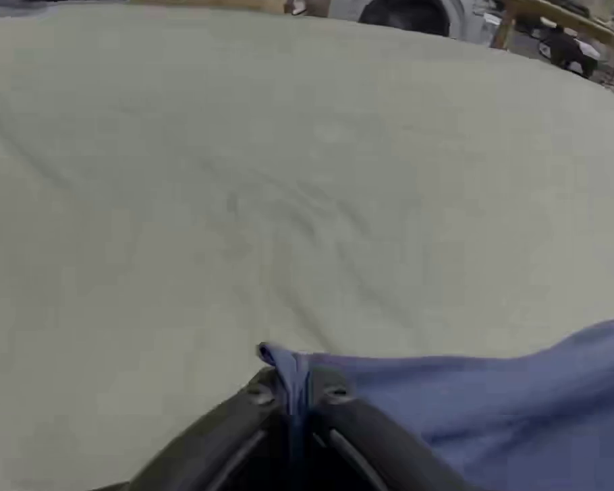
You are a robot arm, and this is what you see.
- Looking at this photo, what's the depth of the surface at (276, 215)?
- About 32.2 cm.
- Distance of the surface at (512, 217) from the lens?
- About 38.2 cm.
- Is the surface at (144, 178) less than 24 cm from the camera? Return a boolean.
- False
- Depth estimate for the surface at (159, 346), please.
- About 22.6 cm.
- Find the distance between the surface at (605, 2) and the camera.
- About 105.3 cm.
- Which object lies further away from the lens, the surface at (291, 45) or the surface at (389, 197)?
- The surface at (291, 45).
- Can you measure the surface at (605, 2) to the surface at (276, 215)?
- About 175.2 cm.
